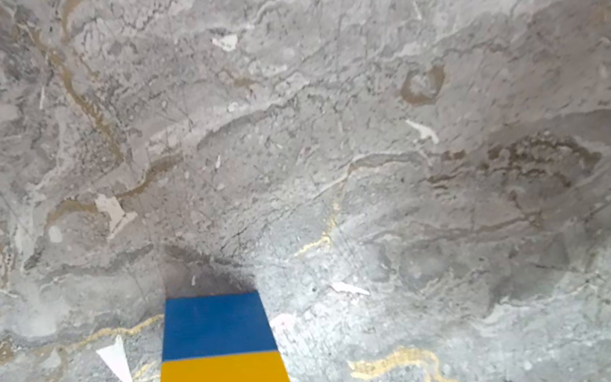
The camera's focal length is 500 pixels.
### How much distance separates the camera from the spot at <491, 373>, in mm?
196 mm

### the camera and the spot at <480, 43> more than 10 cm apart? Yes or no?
yes

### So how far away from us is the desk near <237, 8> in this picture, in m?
0.147 m

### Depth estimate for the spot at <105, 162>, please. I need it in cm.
14.6 cm

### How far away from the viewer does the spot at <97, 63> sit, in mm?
140 mm

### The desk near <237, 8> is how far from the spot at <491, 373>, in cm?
15.3 cm

